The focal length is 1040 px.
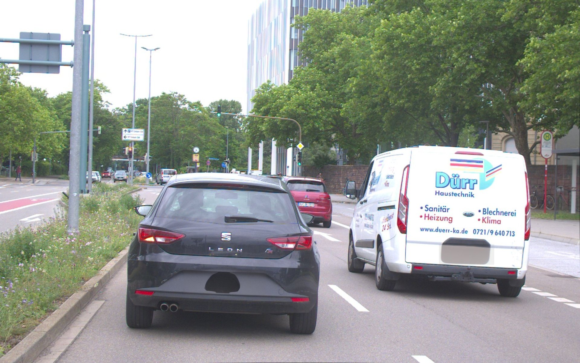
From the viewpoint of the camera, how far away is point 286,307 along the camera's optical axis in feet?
27.2

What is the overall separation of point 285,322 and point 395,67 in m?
42.8

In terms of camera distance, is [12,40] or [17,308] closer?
[17,308]

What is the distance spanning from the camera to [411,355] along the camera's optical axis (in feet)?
28.5

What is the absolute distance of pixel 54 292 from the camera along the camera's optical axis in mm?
10440

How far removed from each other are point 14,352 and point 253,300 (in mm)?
1893

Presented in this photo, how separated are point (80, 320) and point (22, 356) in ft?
7.82

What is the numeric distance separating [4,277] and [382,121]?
55573 millimetres

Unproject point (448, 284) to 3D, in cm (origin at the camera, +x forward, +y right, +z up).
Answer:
(1278, 198, -130)

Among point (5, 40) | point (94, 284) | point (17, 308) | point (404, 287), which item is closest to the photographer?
point (17, 308)

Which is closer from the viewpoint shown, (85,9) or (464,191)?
(464,191)

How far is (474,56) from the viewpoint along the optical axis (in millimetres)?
45936

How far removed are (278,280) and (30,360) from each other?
6.68ft

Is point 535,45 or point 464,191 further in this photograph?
point 535,45

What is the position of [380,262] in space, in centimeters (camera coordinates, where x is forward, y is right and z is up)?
(1507, 134, -122)

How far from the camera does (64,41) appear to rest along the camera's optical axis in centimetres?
4545

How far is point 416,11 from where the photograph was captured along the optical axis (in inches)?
2100

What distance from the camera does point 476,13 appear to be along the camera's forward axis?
151 feet

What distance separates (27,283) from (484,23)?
3795cm

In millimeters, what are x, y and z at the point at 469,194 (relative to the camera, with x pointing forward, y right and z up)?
(12867, 2258, -203)

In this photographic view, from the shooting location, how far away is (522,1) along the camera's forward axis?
1690 inches

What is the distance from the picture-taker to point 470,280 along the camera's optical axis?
12.7m

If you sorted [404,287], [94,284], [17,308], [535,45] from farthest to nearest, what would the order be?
[535,45], [404,287], [94,284], [17,308]
